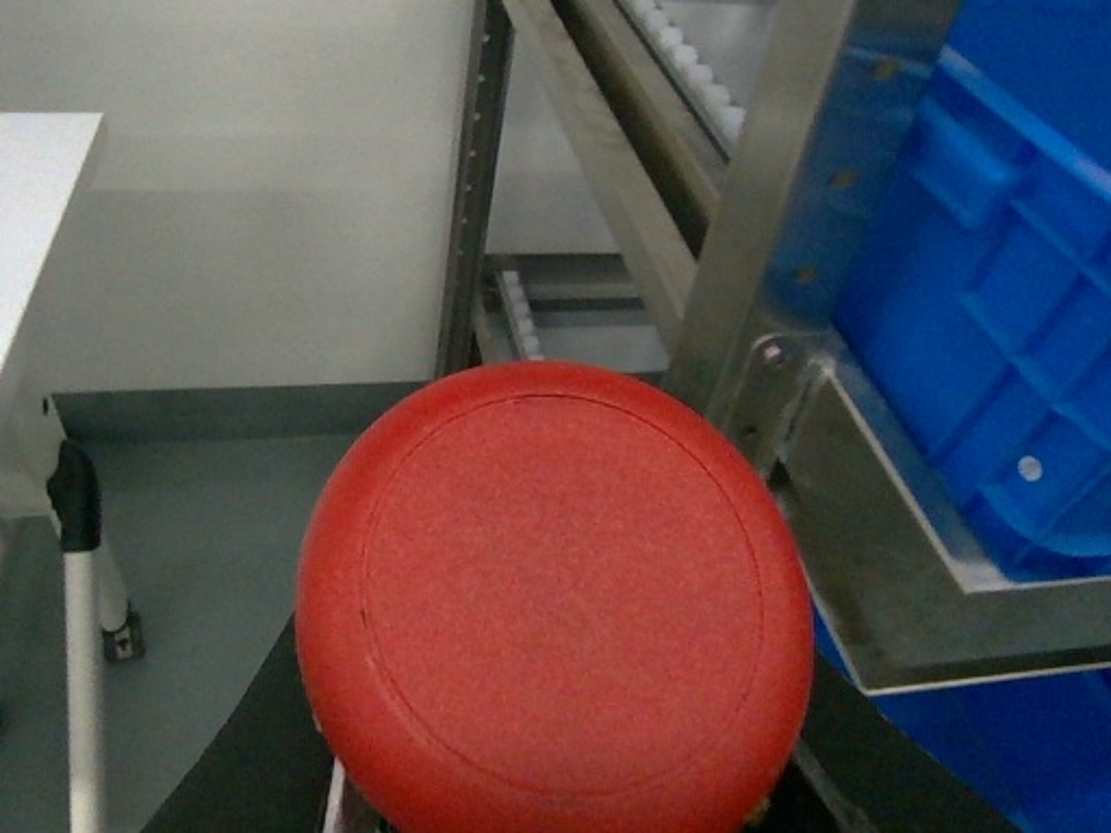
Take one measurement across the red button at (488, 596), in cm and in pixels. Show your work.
True size ≈ 3.8 cm
Edge pixels: (298, 596), (808, 596)
Size in pixels = 808 − 298 = 510 px
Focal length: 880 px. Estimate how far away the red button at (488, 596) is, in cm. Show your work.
Depth = focal length × true size / size in pixels = 880 × 3.8 / 510 = 6.6 cm
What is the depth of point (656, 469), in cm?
6.8
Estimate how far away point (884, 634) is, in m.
0.419
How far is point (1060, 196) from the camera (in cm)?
34.5
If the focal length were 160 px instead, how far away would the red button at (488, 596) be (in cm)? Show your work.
Depth = focal length × true size / size in pixels = 160 × 3.8 / 510 = 1.2 cm
